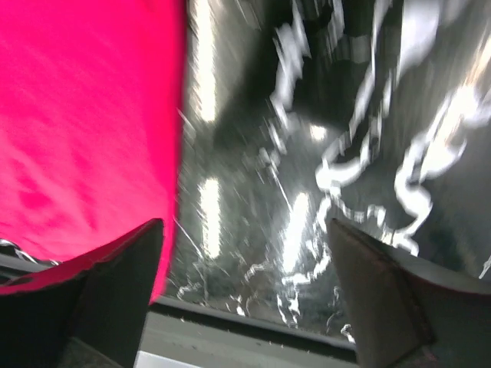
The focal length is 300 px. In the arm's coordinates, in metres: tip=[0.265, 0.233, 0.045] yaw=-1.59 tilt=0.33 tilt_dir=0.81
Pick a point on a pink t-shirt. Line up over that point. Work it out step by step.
Pink t-shirt: pixel (90, 68)
Going straight down, the gripper lands at: (260, 183)
Gap right in the image ≈ -0.086 m
Gap up in the image ≈ 0.063 m
Image right, in the arm's axes = (cos(yaw), sin(yaw)) = (cos(-1.59), sin(-1.59)) = (-0.019, -1.000)
Image up, in the arm's axes = (-sin(yaw), cos(yaw)) = (1.000, -0.019)
Move = gap right · image right + gap up · image up = -0.086 · (-0.019, -1.000) + 0.063 · (1.000, -0.019) = (0.065, 0.085) m
Goal = tip + move = (0.265, 0.233) + (0.065, 0.085) = (0.330, 0.318) m
Length of the move = √(0.065² + 0.085²) = 0.107 m
Lined up before moving (within 0.02 m)? 0.107 ≥ 0.02, so no
